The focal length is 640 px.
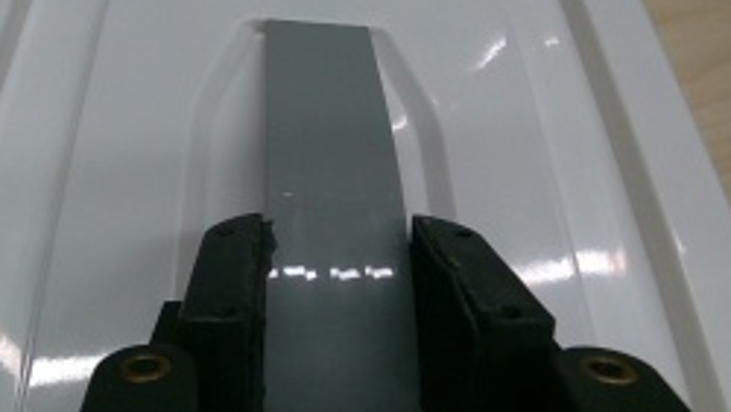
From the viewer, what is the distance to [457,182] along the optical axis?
0.175 metres

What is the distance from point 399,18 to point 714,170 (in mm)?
106

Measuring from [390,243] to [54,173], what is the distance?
0.091 m

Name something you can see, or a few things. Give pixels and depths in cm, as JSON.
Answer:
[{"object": "glossy white plastic lid", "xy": [100, 252], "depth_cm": 13.6}]

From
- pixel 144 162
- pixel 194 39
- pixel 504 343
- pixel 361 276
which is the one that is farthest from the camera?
pixel 194 39

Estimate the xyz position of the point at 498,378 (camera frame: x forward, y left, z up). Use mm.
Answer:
(77, -16, -21)

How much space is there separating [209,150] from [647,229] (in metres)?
0.119

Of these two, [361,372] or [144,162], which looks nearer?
[361,372]

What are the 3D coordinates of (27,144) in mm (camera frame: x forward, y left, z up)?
(153, 87, 16)

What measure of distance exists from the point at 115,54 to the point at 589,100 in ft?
0.457

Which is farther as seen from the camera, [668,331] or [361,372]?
[668,331]

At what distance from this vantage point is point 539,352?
7.7cm

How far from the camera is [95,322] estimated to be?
0.124 metres

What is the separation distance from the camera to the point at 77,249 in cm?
13.5

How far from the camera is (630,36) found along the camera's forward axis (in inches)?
8.28

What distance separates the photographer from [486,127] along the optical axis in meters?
0.186

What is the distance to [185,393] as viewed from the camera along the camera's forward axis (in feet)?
0.206

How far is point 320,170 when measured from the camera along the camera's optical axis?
4.88 inches
